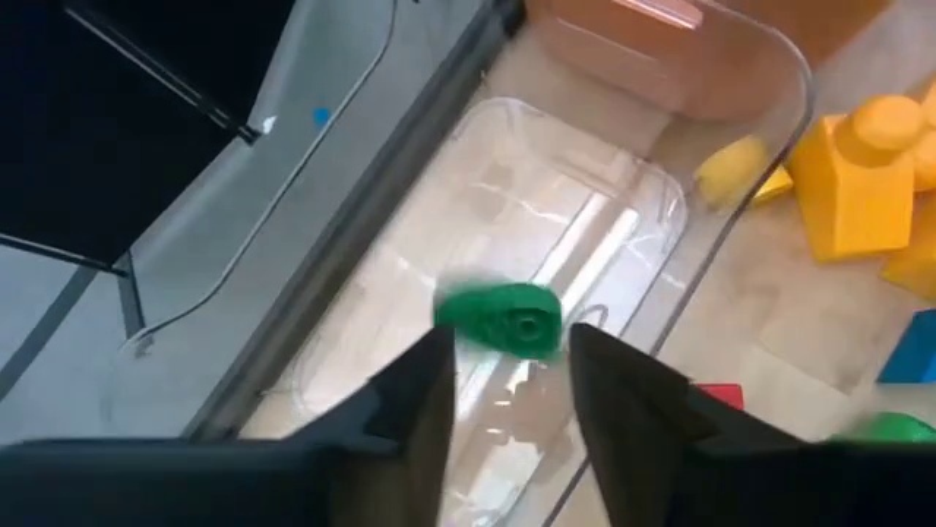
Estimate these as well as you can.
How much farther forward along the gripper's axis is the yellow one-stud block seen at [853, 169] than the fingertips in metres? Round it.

The yellow one-stud block seen at [853, 169] is 0.12 m ahead.

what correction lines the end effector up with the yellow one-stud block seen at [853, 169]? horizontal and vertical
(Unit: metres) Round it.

You'd go 0.16 m to the right and 0.03 m up.

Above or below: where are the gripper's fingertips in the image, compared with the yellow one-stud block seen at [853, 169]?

In the image, the gripper's fingertips are below the yellow one-stud block seen at [853, 169].

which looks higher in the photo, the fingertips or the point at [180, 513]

In the photo, the fingertips appear higher than the point at [180, 513].

